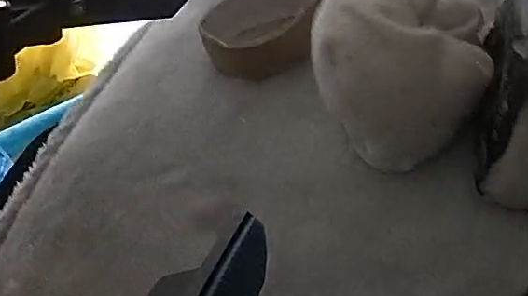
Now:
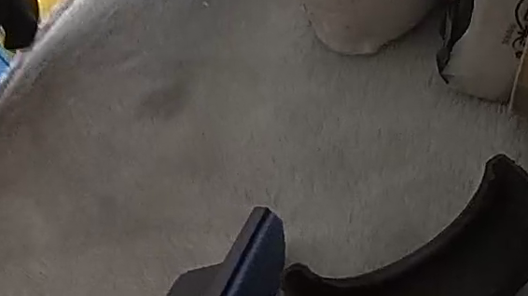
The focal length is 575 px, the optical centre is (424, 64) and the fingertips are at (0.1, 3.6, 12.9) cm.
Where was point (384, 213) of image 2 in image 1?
out of view
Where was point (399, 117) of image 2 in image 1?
[444, 227]
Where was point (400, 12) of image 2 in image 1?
[439, 135]
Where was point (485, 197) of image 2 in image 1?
out of view
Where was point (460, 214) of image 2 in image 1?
out of view
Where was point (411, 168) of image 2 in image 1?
[462, 272]
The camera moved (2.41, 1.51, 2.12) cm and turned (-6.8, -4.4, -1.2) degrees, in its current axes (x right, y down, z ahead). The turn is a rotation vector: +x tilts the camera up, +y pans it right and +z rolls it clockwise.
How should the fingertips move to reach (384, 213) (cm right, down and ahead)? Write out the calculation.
In image 1: out of view, so can't triangulate
Estimated depth ≈ 12.7 cm
Right of the camera = (x − centre x) × depth ÷ focal length = (384 − 424) × 12.7 ÷ 575 = -0.9 cm
Down from the camera = (y − centre y) × depth ÷ focal length = (213 − 64) × 12.7 ÷ 575 = 3.3 cm
From the fingertips = (right, down, depth) − fingertips = (-0.9, 3.3, 12.7) − (0.1, 3.6, 12.9) = (-1.0, -0.3, -0.2) cm
Between the fingers? yes
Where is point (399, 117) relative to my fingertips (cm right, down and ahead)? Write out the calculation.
In image 1: (444, 227)
Lens distortion: small
Without the rotation = (444, 227) rotated by (6.8, 4.4, 1.2) degrees = (485, 157)
Disparity in x = 485 − 399 = 86 px
Pixels from centre = 485 − 424 = 61 px
Depth = (focal length × move right − pixels from centre × move ahead) ÷ disparity = (575 × 2.41 − 61 × 2.12) ÷ 86 = (1385.75 − 129.32) ÷ 86 = 1256.43 ÷ 86 = 14.6 cm
Right of the camera = (x − centre x) × depth ÷ focal length = (399 − 424) × 14.6 ÷ 575 = -0.6 cm
Down from the camera = (y − centre y) × depth ÷ focal length = (117 − 64) × 14.6 ÷ 575 = 1.3 cm
From the fingertips = (right, down, depth) − fingertips = (-0.6, 1.3, 14.6) − (0.1, 3.6, 12.9) = (-0.7, -2.3, 1.7) cm
Between the fingers? no
